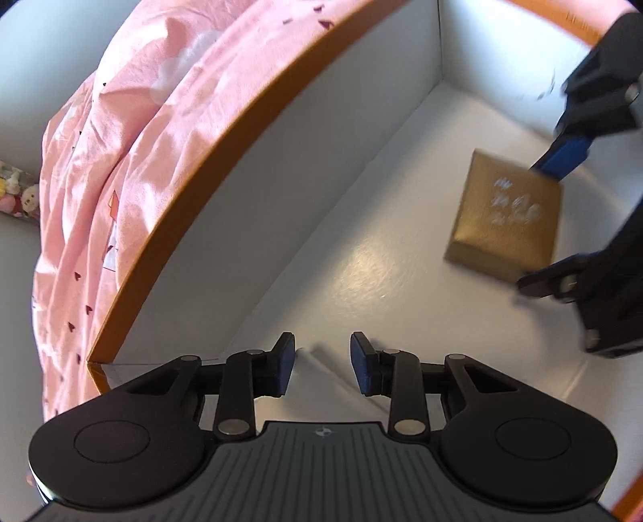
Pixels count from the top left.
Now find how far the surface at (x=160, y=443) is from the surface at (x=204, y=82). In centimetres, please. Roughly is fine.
approx 32cm
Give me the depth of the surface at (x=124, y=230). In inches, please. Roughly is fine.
I'd say 10in.
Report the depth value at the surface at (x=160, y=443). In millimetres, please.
About 48mm from the camera.
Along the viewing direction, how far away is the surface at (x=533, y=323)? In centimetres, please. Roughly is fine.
About 14cm from the camera.
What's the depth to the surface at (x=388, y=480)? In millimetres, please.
Approximately 43mm.
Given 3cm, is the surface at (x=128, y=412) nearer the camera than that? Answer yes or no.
No
